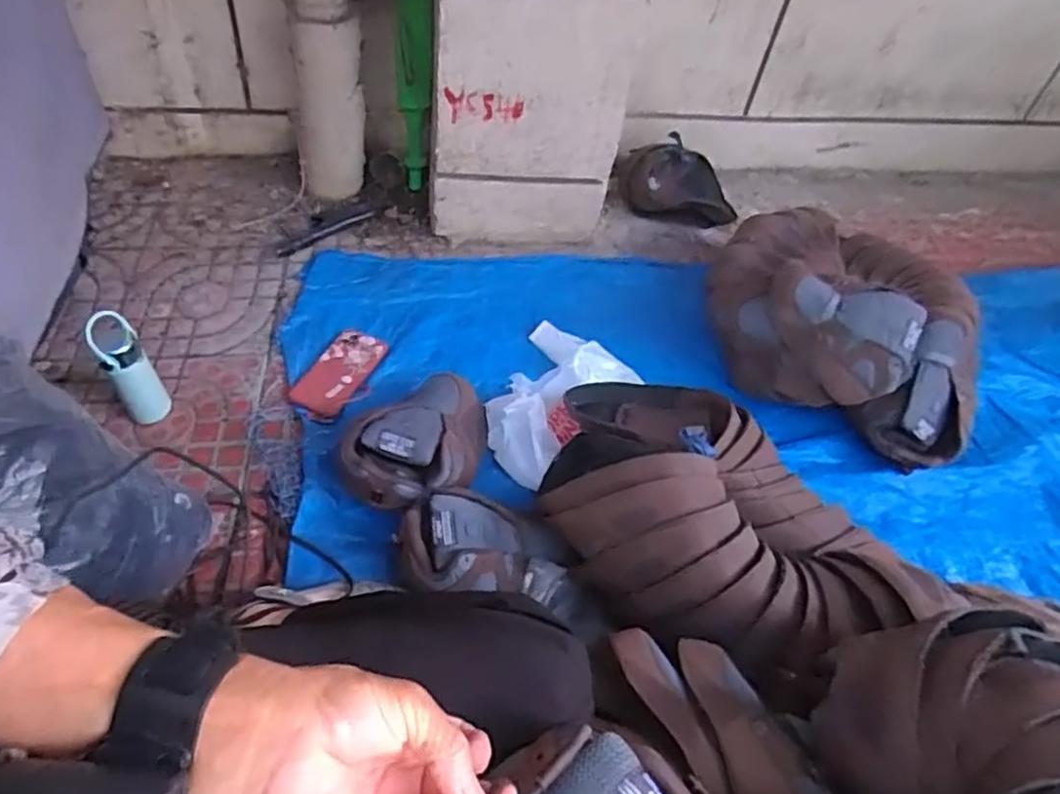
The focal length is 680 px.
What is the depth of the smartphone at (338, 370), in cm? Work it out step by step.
Opposite edges: (370, 335), (305, 411)
Actual size across the line of sight ~ 14.7 cm
Size in the image = sqrt((370 - 305)**2 + (411 - 335)**2) = 100 px
Depth = focal length * actual size / size in the image = 680 * 14.7 / 100 = 100.0 cm
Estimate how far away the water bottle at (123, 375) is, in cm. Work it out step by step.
Opposite edges: (97, 311), (157, 423)
Actual size across the line of sight ~ 16.8 cm
Size in the image = sqrt((157 - 97)**2 + (423 - 311)**2) = 127 px
Depth = focal length * actual size / size in the image = 680 * 16.8 / 127 = 90.0 cm
